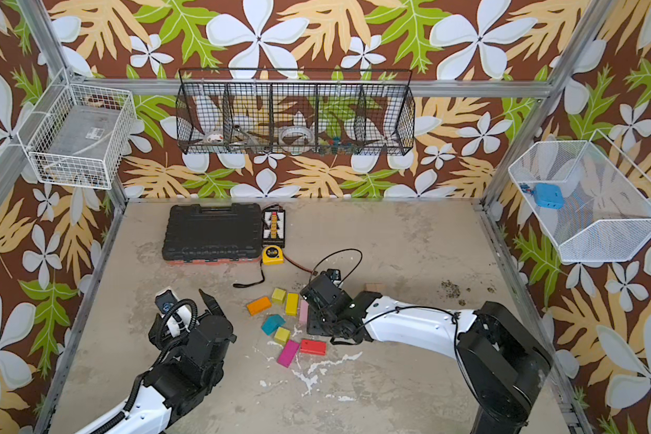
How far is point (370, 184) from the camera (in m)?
1.219
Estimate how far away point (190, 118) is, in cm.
99.2
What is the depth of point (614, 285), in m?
0.779
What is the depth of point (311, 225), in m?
1.170
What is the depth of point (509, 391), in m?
0.467
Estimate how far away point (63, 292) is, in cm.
95.7
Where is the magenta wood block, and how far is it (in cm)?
(286, 356), 90.9 cm
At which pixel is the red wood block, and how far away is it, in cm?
(315, 347), 92.2 cm
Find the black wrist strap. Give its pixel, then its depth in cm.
(238, 285), 103.3 cm
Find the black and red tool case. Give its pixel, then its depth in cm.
(194, 234), 109.8 cm
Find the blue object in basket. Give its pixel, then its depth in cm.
(550, 196), 87.4 cm
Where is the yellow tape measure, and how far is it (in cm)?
(272, 254), 106.8 cm
